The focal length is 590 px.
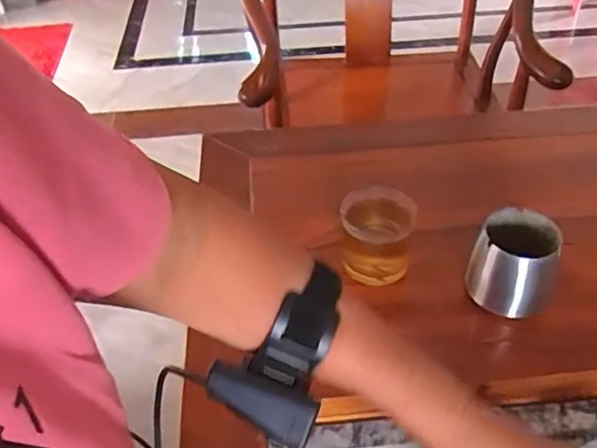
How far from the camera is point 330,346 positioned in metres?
0.35

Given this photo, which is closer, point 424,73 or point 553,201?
point 553,201

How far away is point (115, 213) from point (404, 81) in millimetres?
1329

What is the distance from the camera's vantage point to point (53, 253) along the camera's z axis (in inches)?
8.61

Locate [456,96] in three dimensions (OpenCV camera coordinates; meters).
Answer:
(0.387, -0.310, 1.428)

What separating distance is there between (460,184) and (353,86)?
0.78 metres

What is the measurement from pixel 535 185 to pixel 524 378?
0.29 m

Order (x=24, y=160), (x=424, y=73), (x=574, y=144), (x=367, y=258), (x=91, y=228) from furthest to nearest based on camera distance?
(x=424, y=73) → (x=574, y=144) → (x=367, y=258) → (x=91, y=228) → (x=24, y=160)

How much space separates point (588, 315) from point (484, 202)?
0.614 feet

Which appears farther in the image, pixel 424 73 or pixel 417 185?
pixel 424 73

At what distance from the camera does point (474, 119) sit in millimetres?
863

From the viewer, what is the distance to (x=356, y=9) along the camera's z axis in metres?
1.52

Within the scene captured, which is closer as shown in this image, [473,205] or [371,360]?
[371,360]

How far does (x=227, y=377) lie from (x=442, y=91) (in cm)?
123.5

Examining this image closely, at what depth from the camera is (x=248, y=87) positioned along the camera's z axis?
1066mm

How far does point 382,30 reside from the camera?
5.015 feet

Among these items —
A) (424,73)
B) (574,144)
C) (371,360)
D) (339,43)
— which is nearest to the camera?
(371,360)

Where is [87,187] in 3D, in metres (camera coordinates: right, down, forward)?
(-0.083, -0.014, 0.237)

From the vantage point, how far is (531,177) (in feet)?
2.50

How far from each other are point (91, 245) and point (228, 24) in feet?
8.71

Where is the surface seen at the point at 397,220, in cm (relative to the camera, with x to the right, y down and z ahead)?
(10.7, -0.4, 63.5)

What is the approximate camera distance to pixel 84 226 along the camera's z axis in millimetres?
236

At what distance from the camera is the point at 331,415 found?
22.27 inches
